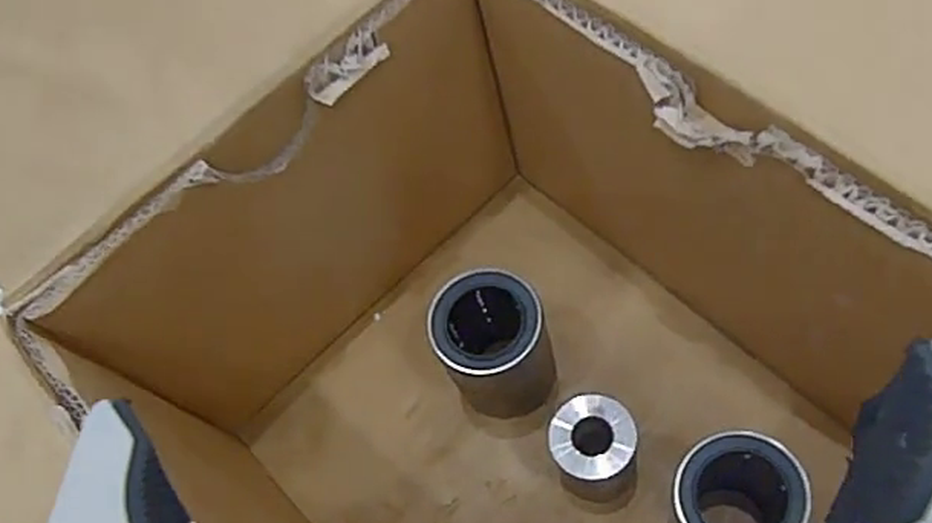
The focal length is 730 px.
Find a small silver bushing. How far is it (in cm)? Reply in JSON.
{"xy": [484, 321], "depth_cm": 34.2}
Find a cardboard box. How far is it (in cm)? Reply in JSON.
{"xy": [784, 103], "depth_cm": 23.3}
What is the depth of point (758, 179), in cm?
25.5
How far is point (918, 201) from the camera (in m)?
0.214
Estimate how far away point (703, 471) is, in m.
0.282
